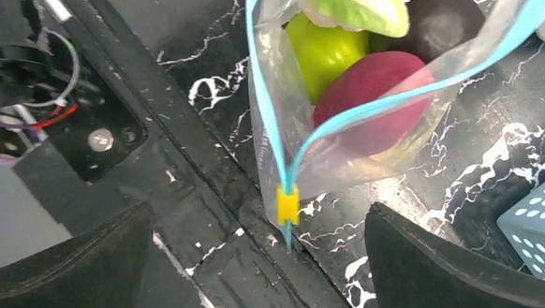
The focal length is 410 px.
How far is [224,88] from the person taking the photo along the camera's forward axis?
1.158ft

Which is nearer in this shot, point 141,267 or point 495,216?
point 141,267

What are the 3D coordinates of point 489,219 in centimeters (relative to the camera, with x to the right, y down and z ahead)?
(18.8, 5.7, 35.5)

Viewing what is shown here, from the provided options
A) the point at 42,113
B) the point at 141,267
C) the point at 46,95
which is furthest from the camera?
the point at 42,113

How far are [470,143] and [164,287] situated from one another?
294mm

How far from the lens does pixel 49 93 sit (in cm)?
30.9

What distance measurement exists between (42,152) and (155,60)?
127 millimetres

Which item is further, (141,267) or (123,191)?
(123,191)

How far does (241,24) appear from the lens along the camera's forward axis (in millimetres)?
355

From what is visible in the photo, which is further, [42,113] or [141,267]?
[42,113]

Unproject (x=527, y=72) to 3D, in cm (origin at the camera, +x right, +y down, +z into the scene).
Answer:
(22.3, -7.1, 35.9)

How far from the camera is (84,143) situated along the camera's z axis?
348mm

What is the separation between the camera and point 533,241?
0.988 feet

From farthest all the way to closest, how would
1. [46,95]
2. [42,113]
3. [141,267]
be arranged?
[42,113]
[46,95]
[141,267]

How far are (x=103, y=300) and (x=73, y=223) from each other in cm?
27.5

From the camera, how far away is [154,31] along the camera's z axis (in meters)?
0.353

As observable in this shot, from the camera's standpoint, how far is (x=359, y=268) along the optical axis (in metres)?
0.351

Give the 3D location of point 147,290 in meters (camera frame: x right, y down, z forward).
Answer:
(-0.108, 0.118, 0.345)

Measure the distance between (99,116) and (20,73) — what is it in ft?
0.365

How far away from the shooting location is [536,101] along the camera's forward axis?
0.358 metres

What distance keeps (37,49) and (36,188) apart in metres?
0.157

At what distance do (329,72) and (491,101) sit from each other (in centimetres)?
20.5

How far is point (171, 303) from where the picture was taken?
34.5cm
